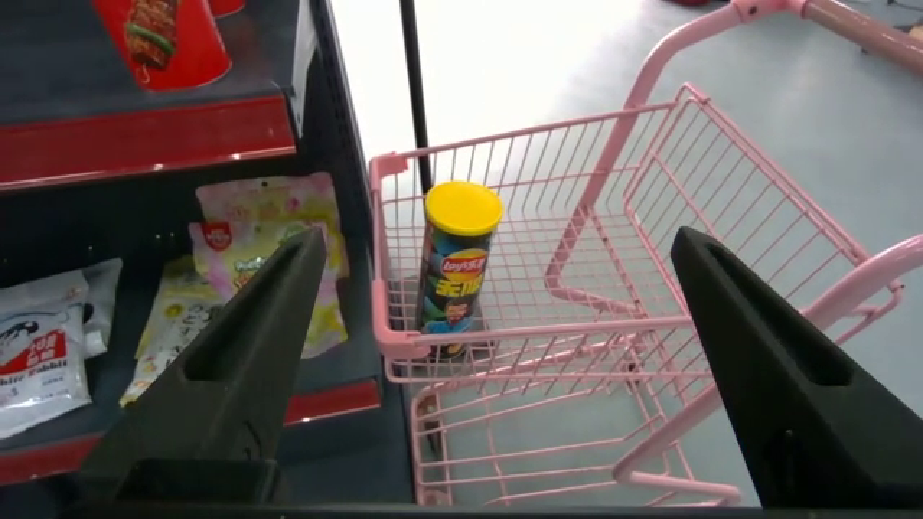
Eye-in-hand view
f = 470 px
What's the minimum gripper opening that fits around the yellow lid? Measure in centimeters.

6.6 centimetres

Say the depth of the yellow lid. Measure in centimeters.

41.0 centimetres

